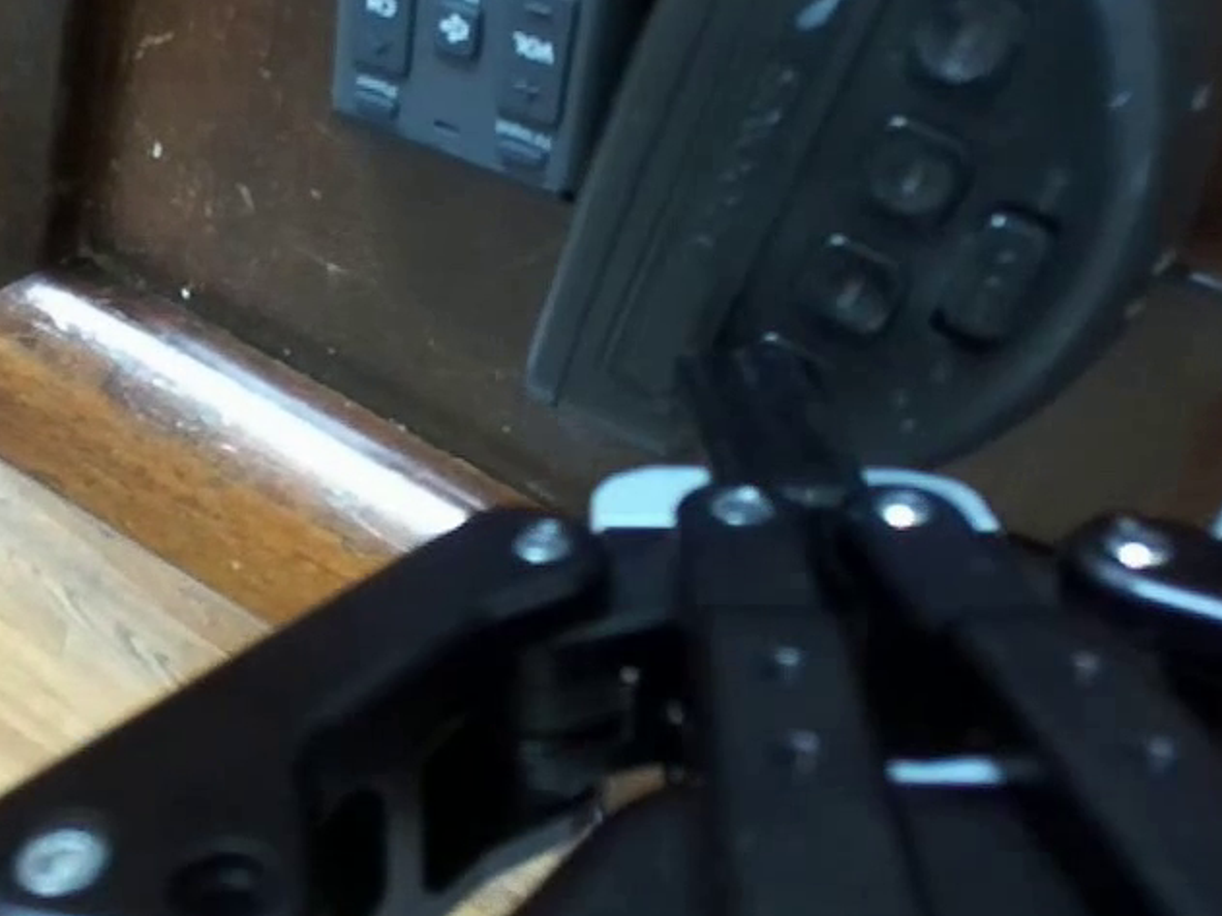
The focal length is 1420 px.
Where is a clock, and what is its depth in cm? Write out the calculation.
Position in the image: (895, 93)
Opposite edges: (657, 0), (1190, 220)
Size in the image = √((1190 − 657)² + (220 − 0)²) = 577 px
True size ≈ 6.3 cm
Depth = focal length × true size / size in the image = 1420 × 6.3 / 577 = 15.5 cm
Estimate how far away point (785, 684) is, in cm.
9.4
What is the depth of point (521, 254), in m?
0.229
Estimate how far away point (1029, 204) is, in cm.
15.0
